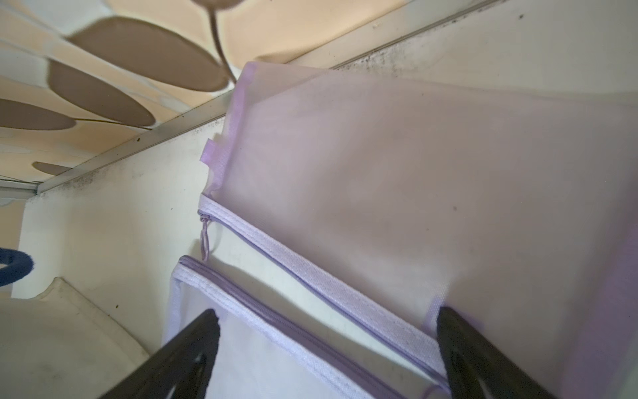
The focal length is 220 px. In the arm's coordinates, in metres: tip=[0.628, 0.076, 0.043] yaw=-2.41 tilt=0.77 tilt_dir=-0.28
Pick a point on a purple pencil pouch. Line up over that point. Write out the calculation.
Purple pencil pouch: at (397, 180)
Spot straight below the gripper: (348, 306)
Error right in the picture ≈ 0.028 m
Error up in the picture ≈ 0.061 m
Picture right, in the arm's axes = (cos(yaw), sin(yaw)) = (cos(-2.41), sin(-2.41)) = (-0.744, -0.668)
Picture up, in the arm's axes = (-sin(yaw), cos(yaw)) = (0.668, -0.744)
Move = error right · picture right + error up · picture up = 0.028 · (-0.744, -0.668) + 0.061 · (0.668, -0.744) = (0.020, -0.064) m
Target = tip + move = (0.628, 0.076) + (0.020, -0.064) = (0.648, 0.012) m
Distance to move = √(0.020² + (-0.064)²) = 0.067 m
Already lined up (within 0.02 m)? 0.067 ≥ 0.02, so no
